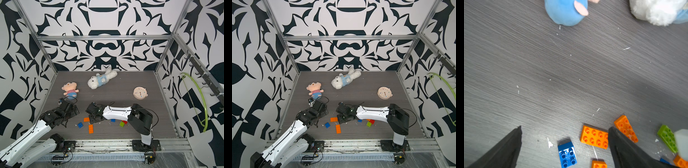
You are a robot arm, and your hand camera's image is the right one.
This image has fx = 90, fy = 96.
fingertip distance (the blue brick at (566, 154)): 12 centimeters
